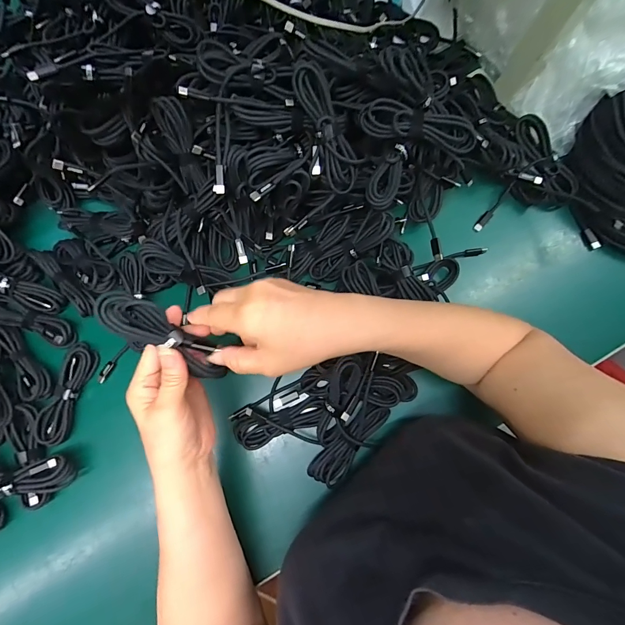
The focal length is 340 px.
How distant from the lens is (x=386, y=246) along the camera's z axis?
398 mm

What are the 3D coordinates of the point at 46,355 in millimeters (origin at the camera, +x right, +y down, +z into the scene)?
(-326, 53, 416)

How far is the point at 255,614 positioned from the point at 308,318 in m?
0.308

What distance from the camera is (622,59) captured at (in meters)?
0.346

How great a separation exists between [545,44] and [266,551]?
0.620 meters

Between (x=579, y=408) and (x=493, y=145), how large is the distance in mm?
298

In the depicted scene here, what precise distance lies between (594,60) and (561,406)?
0.359 metres

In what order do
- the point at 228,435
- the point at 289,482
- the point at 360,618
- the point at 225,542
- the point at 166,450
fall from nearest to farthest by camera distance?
1. the point at 360,618
2. the point at 166,450
3. the point at 225,542
4. the point at 289,482
5. the point at 228,435

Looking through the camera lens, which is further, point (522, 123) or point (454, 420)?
point (522, 123)

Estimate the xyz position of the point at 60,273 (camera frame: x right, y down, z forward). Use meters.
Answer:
(-0.307, -0.047, 0.414)

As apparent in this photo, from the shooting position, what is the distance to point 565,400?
251mm

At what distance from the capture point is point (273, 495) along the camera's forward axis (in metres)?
0.389

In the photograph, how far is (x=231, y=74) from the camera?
0.313 meters

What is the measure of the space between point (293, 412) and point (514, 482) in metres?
0.226

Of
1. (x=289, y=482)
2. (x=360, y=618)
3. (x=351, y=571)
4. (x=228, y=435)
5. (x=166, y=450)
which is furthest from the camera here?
(x=228, y=435)

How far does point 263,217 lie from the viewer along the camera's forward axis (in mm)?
406

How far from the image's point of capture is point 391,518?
264mm

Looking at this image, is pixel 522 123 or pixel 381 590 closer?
pixel 381 590

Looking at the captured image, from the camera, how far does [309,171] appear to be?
344mm

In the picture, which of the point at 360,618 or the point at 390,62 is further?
the point at 390,62

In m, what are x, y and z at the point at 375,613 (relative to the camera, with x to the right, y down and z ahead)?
(0.040, 0.193, 0.218)

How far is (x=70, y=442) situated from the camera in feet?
1.324

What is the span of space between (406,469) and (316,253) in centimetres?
23.7
